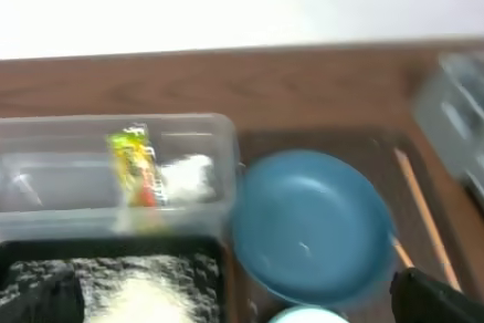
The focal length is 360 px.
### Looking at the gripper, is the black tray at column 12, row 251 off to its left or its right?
Left.

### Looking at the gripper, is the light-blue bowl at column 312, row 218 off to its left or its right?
Right.

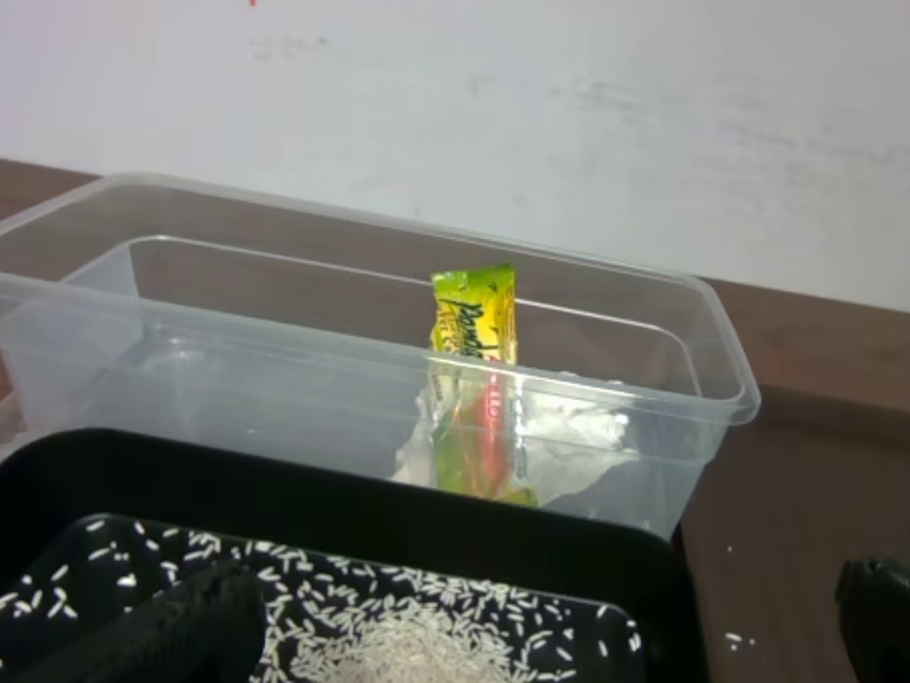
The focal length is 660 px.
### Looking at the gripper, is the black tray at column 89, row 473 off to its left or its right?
Left.

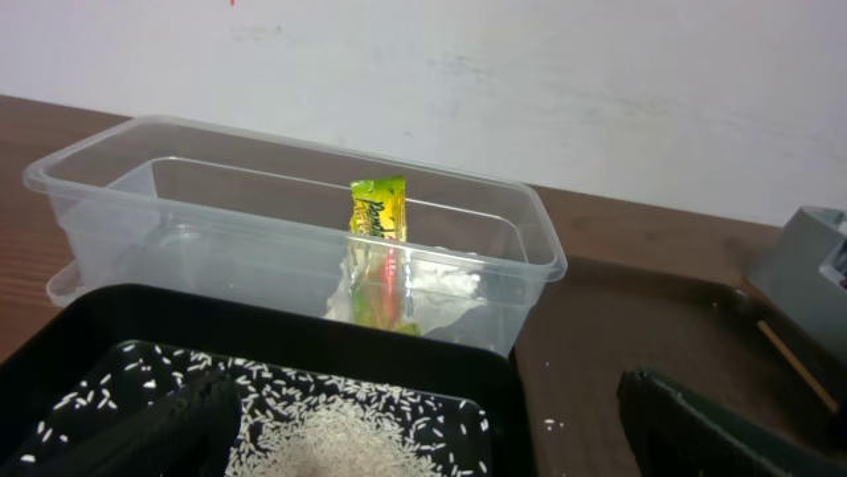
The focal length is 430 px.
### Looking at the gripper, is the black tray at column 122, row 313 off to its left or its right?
Left.

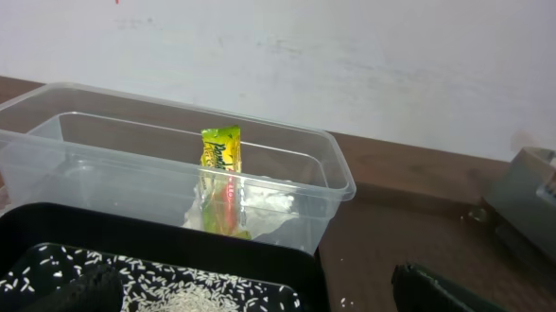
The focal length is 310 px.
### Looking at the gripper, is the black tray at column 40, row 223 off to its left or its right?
Left.

